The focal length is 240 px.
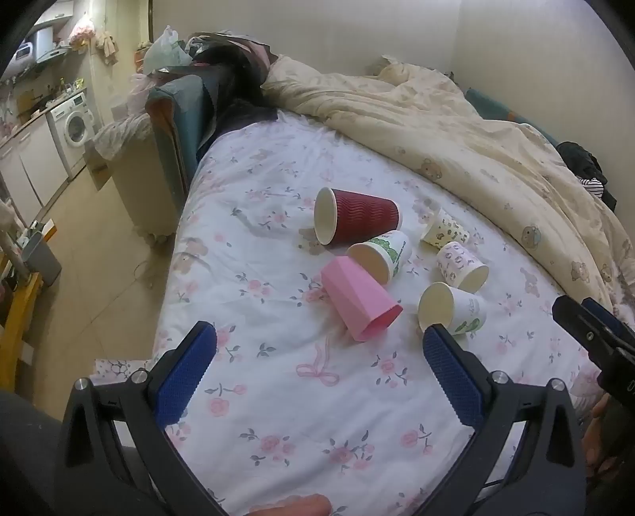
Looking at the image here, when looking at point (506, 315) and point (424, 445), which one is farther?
point (506, 315)

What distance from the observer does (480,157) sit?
0.543 m

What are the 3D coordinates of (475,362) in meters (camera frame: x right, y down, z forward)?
(0.058, 0.040, 0.070)

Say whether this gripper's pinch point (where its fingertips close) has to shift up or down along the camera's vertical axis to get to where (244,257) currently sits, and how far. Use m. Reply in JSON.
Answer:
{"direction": "up", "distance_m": 0.032}

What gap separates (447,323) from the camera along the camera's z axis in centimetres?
24.6

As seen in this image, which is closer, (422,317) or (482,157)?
(422,317)

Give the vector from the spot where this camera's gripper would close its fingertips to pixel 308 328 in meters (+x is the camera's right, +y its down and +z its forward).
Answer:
(-0.012, 0.053, 0.153)

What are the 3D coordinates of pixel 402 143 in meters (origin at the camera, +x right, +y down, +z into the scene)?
(0.210, -0.283, 0.549)

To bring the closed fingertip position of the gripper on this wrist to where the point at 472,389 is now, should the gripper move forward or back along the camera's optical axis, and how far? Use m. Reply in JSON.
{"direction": "back", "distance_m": 0.070}

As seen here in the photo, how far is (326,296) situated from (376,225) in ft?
0.426

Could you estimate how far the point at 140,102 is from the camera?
0.506m

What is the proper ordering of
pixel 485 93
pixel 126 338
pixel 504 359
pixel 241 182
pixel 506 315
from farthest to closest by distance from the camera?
pixel 485 93
pixel 126 338
pixel 241 182
pixel 506 315
pixel 504 359

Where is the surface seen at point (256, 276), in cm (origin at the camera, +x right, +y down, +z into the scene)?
(-8.5, 2.9, 32.6)

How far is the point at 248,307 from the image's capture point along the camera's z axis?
28.9 cm

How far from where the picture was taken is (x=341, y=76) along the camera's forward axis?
3.493ft

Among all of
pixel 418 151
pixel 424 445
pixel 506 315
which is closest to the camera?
pixel 424 445

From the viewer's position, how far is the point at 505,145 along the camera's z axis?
0.643 metres

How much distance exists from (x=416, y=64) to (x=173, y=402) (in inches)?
72.91

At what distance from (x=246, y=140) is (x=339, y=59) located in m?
1.181

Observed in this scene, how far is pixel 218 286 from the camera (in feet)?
0.974

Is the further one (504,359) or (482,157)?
(482,157)

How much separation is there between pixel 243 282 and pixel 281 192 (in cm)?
20.5

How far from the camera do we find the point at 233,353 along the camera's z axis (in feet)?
0.806

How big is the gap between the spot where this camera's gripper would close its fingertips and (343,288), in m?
0.148

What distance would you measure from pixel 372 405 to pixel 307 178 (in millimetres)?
424

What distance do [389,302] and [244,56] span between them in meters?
1.125

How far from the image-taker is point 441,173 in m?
0.497
